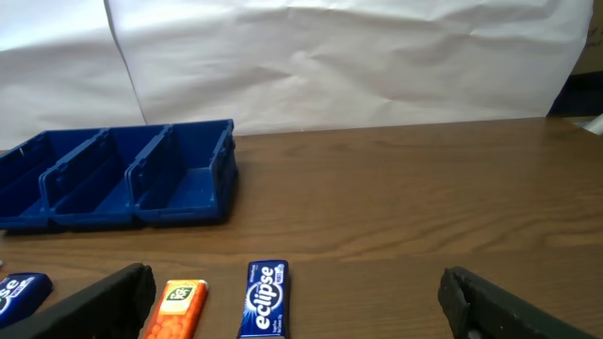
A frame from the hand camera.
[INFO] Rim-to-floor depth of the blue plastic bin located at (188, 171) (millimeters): 75
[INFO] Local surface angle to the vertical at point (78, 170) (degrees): 1
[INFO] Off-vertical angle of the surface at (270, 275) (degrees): 87
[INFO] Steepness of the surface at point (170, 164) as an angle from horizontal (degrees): 88
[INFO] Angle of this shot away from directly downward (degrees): 60
